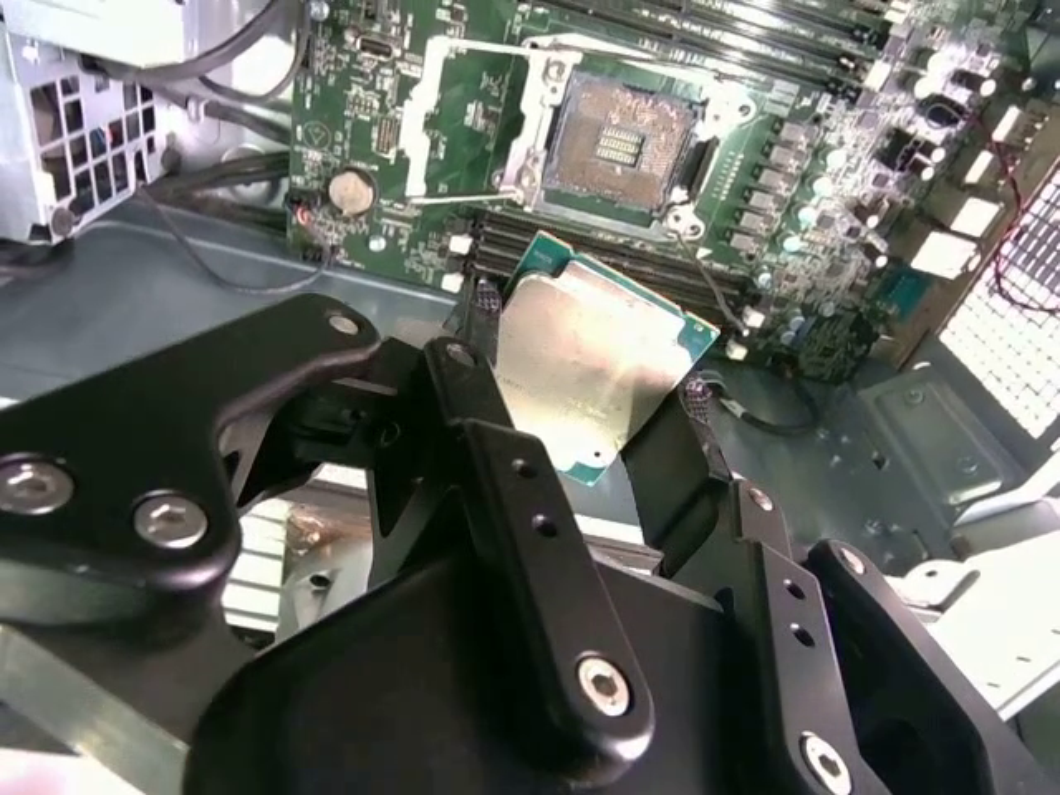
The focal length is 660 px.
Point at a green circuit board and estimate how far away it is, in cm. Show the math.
Location: (731, 139)
Edges: (292, 189), (931, 189)
Span in the image = 931 - 292 = 639 px
Physical span ≈ 29.5 cm
Depth = focal length · physical span / span in the image = 660 · 29.5 / 639 = 30.5 cm
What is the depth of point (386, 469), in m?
0.114
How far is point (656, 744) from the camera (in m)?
0.068
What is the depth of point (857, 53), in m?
0.261
